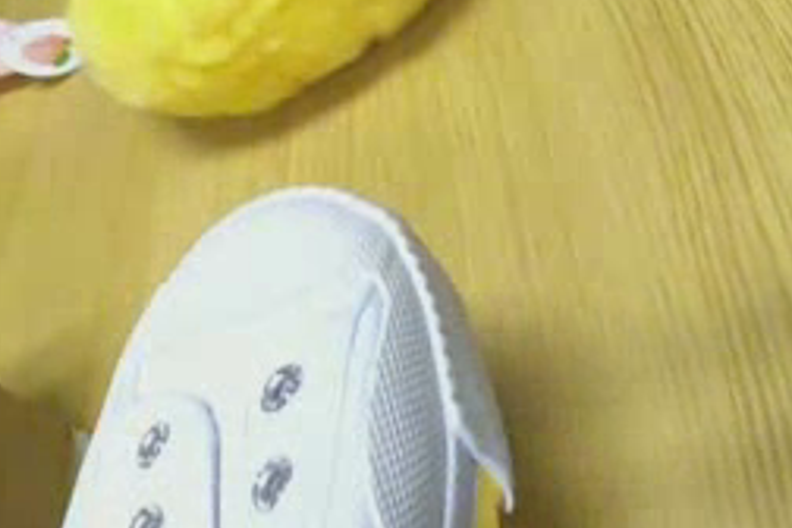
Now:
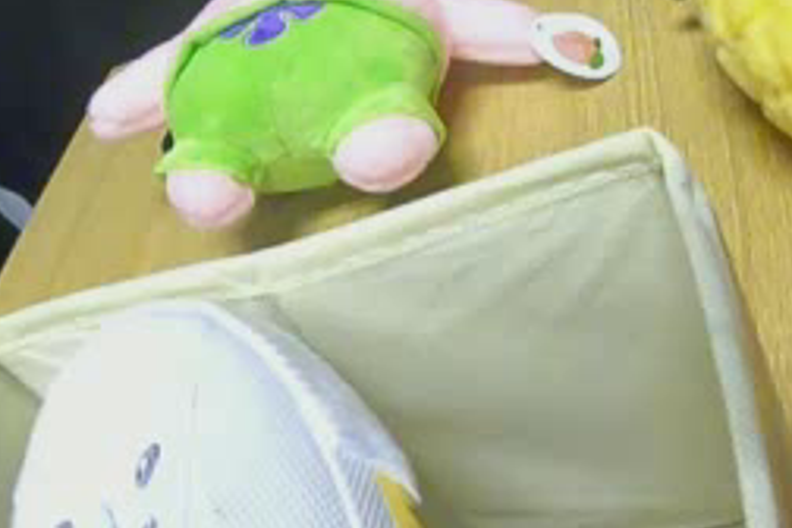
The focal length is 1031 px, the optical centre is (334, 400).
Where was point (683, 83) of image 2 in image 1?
hidden
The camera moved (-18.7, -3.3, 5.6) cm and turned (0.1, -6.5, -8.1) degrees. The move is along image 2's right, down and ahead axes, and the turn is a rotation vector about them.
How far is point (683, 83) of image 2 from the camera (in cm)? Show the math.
Match in image 1: hidden, so can't triangulate
Depth ~ 43.3 cm
